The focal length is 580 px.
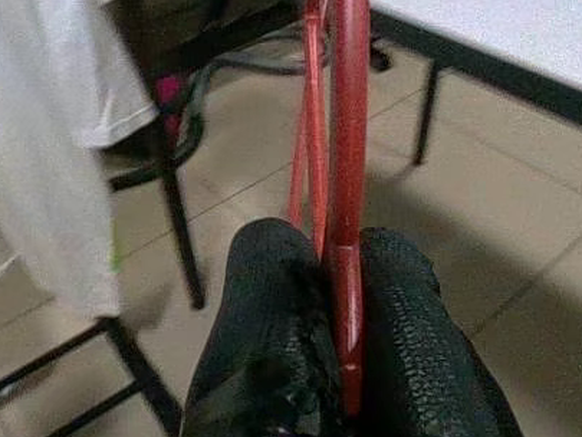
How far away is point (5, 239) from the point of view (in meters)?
0.678

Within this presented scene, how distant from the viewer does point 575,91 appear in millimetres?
219

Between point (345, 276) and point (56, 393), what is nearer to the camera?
point (345, 276)

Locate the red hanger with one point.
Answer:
(339, 76)

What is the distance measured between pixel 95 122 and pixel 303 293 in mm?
485

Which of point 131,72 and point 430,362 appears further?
point 131,72

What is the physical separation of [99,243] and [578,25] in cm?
52.6

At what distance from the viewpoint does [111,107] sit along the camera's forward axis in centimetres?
50.2

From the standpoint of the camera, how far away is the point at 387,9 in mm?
269

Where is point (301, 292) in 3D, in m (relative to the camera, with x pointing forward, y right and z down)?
(0.068, 0.001, 0.009)

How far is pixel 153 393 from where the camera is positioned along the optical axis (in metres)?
0.880

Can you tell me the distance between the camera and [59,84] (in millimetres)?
486

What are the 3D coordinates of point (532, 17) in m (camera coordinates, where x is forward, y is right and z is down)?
(0.246, 0.102, -0.085)

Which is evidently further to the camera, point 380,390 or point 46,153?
point 46,153

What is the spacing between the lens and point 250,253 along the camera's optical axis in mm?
79

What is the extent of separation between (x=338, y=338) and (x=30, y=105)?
53.6 centimetres

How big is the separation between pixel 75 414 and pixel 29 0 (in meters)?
0.654

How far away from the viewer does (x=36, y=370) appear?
0.935m
